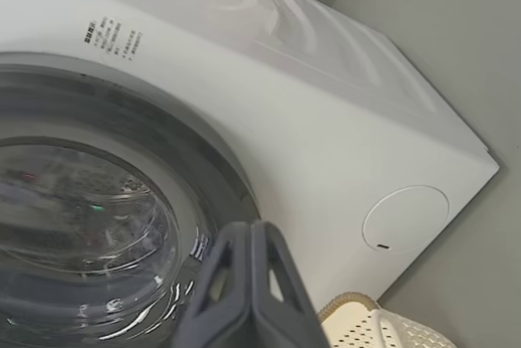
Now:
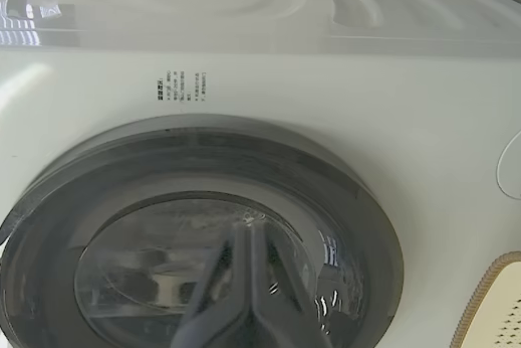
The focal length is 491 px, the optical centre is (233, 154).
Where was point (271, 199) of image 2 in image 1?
[161, 178]
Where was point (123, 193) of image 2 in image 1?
[12, 122]
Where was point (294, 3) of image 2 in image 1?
[244, 1]
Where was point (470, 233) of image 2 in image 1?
[323, 265]
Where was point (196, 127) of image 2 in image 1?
[113, 82]
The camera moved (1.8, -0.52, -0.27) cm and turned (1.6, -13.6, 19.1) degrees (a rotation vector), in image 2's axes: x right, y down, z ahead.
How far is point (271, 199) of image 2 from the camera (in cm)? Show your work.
Match in image 1: (161, 178)
Lens distortion: small
Without the rotation = (161, 178) rotated by (-1.6, 13.6, -19.1) degrees = (290, 194)
Shift in x = 290 - 271 = 19 px
Pixels from centre = 290 - 233 = 57 px
Depth = (focal length · move right - pixels from centre · move ahead) / shift = (491 · 1.8 - 57 · (-0.27)) / 19 = (883.8 - (-15.39)) / 19 = 899.19 / 19 = 47.3 cm
